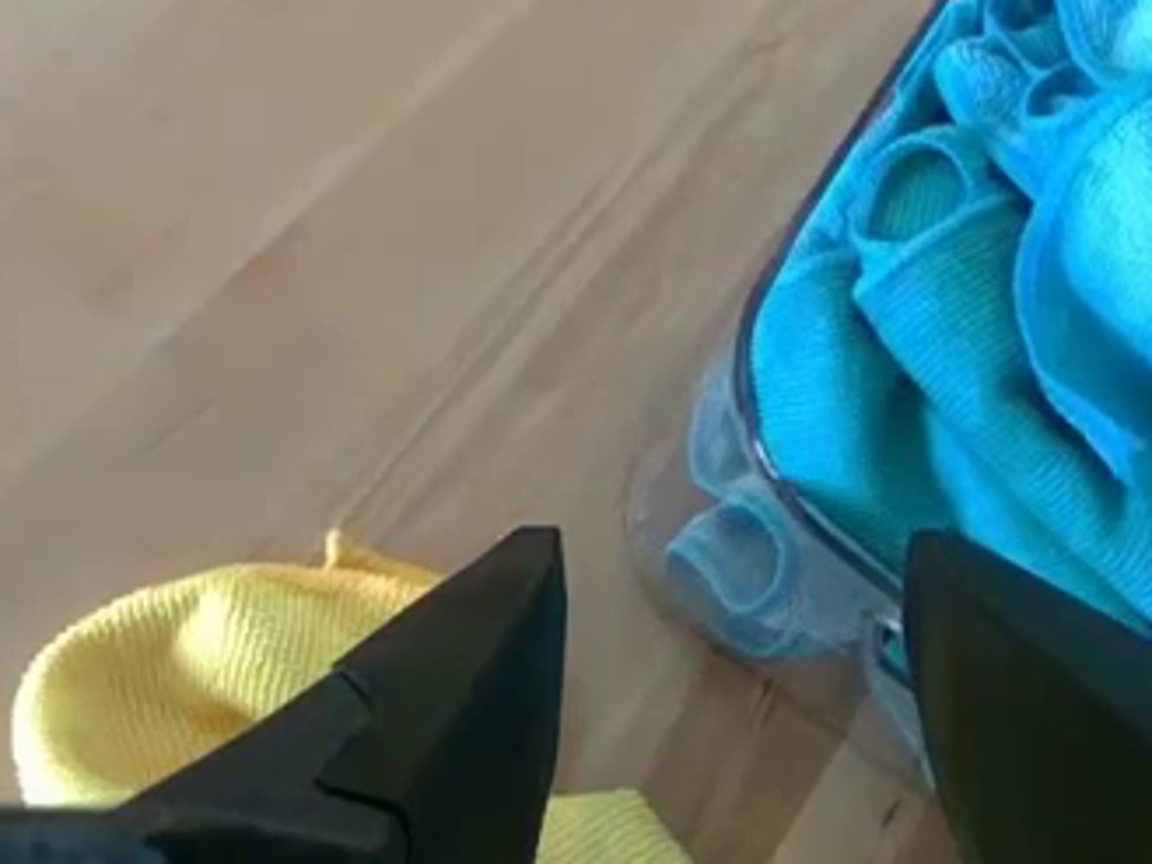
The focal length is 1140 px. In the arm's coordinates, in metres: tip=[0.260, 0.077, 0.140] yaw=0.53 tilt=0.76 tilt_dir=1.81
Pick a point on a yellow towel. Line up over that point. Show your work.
Yellow towel: at (190, 659)
Where the gripper would land: (509, 726)
Offset right in the image ≈ -0.065 m
Offset up in the image ≈ 0.009 m
Image right, in the arm's axes = (cos(yaw), sin(yaw)) = (cos(0.53), sin(0.53)) = (0.863, 0.506)
Image up, in the arm's axes = (-sin(yaw), cos(yaw)) = (-0.506, 0.863)
Move = offset right · image right + offset up · image up = -0.065 · (0.863, 0.506) + 0.009 · (-0.506, 0.863) = (-0.061, -0.025) m
Goal = tip + move = (0.260, 0.077) + (-0.061, -0.025) = (0.199, 0.052) m
Distance to move = √((-0.061)² + (-0.025)²) = 0.066 m
Lined up before the move (within 0.02 m)? 0.066 ≥ 0.02, so no
